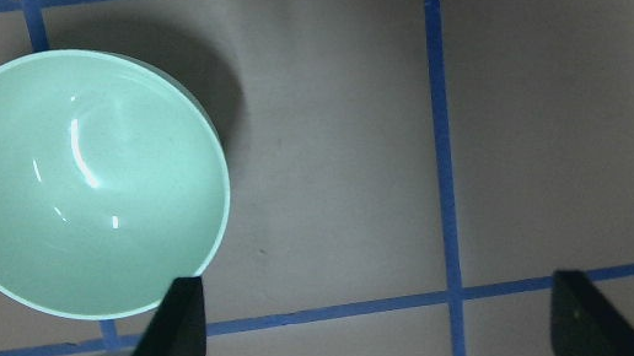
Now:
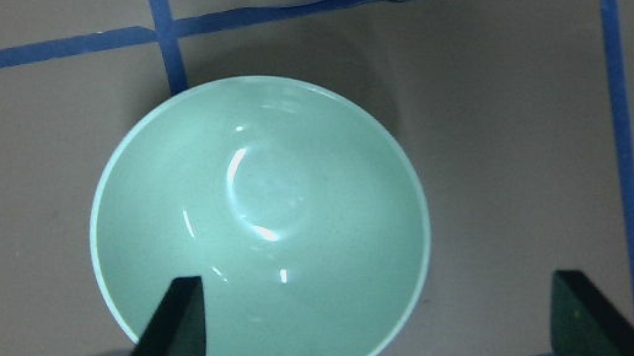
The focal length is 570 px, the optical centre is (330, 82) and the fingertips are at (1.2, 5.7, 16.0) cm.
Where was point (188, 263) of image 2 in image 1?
[34, 203]
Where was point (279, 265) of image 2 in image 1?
[111, 213]
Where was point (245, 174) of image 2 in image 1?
[87, 134]
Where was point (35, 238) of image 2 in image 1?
out of view
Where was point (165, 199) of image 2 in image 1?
[16, 148]
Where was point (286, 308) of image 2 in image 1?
[115, 248]
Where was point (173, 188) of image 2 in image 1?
[24, 139]
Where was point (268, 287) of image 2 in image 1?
[101, 230]
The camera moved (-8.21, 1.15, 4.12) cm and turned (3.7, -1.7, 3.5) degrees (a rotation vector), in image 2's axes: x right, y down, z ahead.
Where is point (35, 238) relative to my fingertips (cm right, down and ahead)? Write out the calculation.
Same point in image 1: out of view, so can't triangulate
Estimated depth ≈ 31.7 cm
Right of the camera = (x - centre x) · depth / focal length = (35 - 330) · 31.7 / 570 = -16.4 cm
Down from the camera = (y - centre y) · depth / focal length = (238 - 82) · 31.7 / 570 = 8.7 cm
From the fingertips = (right, down, depth) - fingertips = (-16.4, 8.7, 31.7) - (1.2, 5.7, 16.0) = (-17.6, 3.0, 15.7) cm
If I closed now, would that point be between the fingertips? no
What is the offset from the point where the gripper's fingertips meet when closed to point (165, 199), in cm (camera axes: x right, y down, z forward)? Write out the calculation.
Same point in image 1: (16, 148)
Lens distortion: small
Corrected for the turn = (16, 148) rotated by (-3.7, 1.7, -3.5) degrees = (40, 203)
Parallax in x = 40 - 165 = -125 px
Pixels from centre = 40 - 330 = -290 px
Depth = (focal length · move right - pixels from centre · move ahead) / parallax = (570 · (-8.21) - (-290) · 4.12) / (-125) = (-4679.7 - (-1194.8)) / (-125) = -3484.9 / (-125) = 27.9 cm
Right of the camera = (x - centre x) · depth / focal length = (165 - 330) · 27.9 / 570 = -8.1 cm
Down from the camera = (y - centre y) · depth / focal length = (199 - 82) · 27.9 / 570 = 5.7 cm
From the fingertips = (right, down, depth) - fingertips = (-8.1, 5.7, 27.9) - (1.2, 5.7, 16.0) = (-9.3, 0.0, 11.9) cm
If I closed now, would that point be between the fingertips? no
